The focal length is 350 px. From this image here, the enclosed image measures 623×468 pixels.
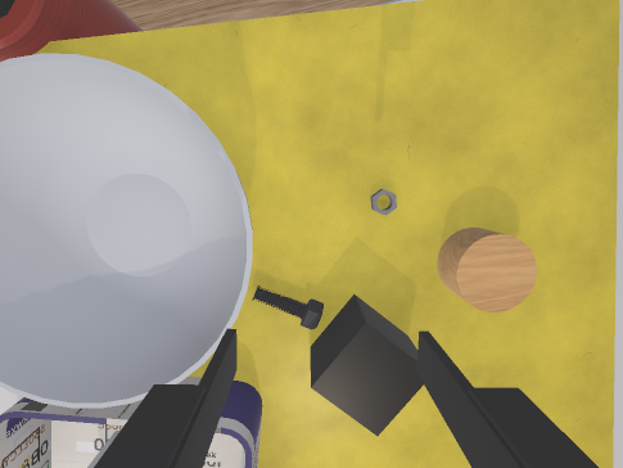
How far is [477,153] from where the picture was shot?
0.243m

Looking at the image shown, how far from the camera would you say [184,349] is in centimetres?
20.9

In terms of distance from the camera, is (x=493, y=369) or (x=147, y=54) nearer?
(x=147, y=54)

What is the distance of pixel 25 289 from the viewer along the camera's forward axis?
0.221 meters

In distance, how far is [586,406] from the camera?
273mm

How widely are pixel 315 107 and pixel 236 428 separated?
0.705 feet

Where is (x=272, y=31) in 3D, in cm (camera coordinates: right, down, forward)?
(-2.6, -13.5, 22.9)

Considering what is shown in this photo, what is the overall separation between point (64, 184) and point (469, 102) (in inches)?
11.02

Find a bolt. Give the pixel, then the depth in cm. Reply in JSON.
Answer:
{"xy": [293, 306], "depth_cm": 24.4}

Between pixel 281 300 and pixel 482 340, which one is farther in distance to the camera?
pixel 482 340

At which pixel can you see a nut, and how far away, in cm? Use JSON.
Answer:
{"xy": [389, 207], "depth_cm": 24.1}

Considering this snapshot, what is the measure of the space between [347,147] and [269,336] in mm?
149

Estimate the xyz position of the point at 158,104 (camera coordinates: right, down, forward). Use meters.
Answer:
(-0.084, -0.071, 0.190)

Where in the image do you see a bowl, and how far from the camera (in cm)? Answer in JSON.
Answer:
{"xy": [102, 233], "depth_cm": 24.3}

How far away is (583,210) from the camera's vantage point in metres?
0.250

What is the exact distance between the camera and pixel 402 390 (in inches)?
8.32

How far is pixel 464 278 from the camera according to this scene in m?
0.221

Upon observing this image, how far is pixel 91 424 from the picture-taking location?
266mm

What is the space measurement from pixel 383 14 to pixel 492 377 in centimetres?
27.4

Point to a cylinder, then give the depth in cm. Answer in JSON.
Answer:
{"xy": [487, 269], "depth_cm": 22.1}

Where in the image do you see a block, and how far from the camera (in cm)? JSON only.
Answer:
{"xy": [365, 365], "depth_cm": 20.9}

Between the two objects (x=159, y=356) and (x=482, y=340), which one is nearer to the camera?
(x=159, y=356)
